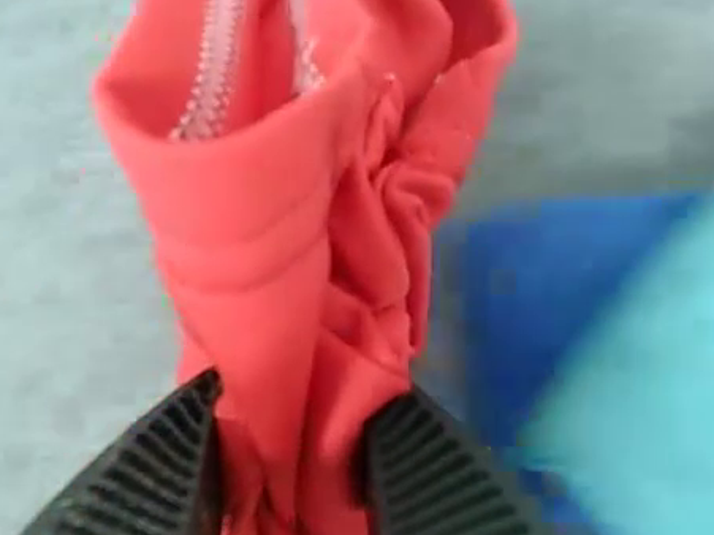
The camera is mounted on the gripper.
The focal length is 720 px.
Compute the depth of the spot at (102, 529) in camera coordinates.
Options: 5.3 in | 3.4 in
3.4 in
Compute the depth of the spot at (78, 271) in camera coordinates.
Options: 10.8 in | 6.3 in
10.8 in
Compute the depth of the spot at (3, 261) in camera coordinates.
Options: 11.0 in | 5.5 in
11.0 in
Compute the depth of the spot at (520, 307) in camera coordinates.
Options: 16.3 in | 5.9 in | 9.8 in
9.8 in
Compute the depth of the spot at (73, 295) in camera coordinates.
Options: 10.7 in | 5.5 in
10.7 in
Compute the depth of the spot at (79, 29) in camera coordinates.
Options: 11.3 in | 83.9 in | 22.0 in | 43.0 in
11.3 in
